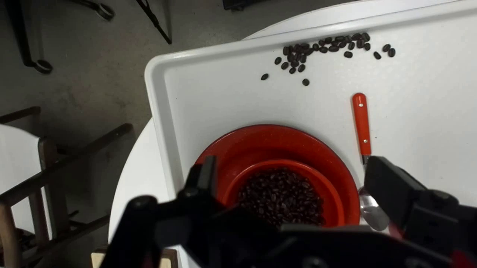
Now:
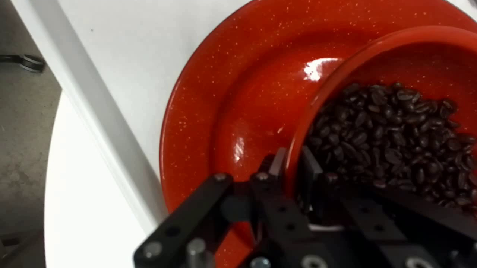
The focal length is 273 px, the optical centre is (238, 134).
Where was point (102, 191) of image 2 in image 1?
[154, 173]
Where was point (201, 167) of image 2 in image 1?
hidden
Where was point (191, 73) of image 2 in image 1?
[217, 145]
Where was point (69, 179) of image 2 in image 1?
[140, 161]
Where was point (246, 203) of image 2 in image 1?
on the gripper
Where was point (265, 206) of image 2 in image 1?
on the gripper
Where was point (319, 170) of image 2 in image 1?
on the gripper
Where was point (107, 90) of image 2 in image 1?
[174, 129]
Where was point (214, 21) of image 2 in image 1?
[238, 118]
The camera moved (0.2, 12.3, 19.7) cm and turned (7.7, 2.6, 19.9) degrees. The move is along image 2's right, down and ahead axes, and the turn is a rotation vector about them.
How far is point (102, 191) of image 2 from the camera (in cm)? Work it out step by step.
Match in image 1: (154, 173)
Lens distortion: small
Corrected for the turn = (154, 173) rotated by (-7.7, -2.6, -19.9) degrees = (163, 242)
Shift in x = 163 - 102 = 61 px
Pixels from centre = 163 - 238 = -75 px
Depth = (focal length * move right - pixels from centre * move ahead) / shift = (273 * 0.2 - (-75) * 19.7) / 61 = (54.6 - (-1477.5)) / 61 = 1532.1 / 61 = 25.1 cm
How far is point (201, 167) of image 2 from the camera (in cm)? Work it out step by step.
Match in image 1: hidden, so can't triangulate
Depth ~ 20.9 cm
